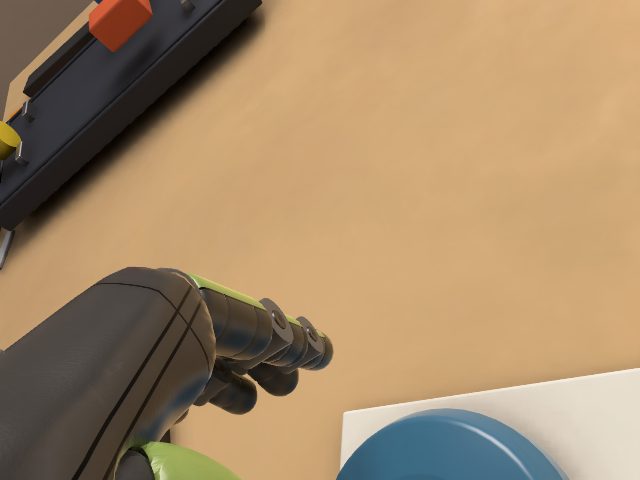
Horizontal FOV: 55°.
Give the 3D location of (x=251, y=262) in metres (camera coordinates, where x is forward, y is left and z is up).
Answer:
(0.387, 0.043, -0.014)

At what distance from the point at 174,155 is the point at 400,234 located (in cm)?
26.8

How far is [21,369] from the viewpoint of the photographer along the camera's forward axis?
9.5 centimetres

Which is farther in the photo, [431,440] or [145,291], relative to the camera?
[431,440]

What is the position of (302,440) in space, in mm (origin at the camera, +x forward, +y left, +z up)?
(294, 8, -96)

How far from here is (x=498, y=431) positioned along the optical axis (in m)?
0.211

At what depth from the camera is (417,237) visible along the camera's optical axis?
1.040 feet

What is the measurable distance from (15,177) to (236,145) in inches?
11.17

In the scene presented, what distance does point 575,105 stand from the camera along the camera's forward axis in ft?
0.987

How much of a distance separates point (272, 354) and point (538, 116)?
0.203m

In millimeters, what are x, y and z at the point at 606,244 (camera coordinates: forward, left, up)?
(255, -119, -2)

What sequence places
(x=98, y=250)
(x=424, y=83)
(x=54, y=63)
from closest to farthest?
(x=424, y=83)
(x=98, y=250)
(x=54, y=63)

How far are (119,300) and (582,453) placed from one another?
0.172 meters

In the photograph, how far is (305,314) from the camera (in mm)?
336

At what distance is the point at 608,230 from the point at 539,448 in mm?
99

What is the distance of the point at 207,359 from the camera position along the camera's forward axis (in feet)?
0.413

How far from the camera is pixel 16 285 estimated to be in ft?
1.890

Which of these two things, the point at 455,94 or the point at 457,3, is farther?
the point at 457,3

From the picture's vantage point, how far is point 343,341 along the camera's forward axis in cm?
31.0

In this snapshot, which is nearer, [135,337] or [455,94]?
[135,337]

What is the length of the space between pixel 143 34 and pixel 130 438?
0.587m

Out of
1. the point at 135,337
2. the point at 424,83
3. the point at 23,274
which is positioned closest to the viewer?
the point at 135,337

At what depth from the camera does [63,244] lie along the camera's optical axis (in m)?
0.562
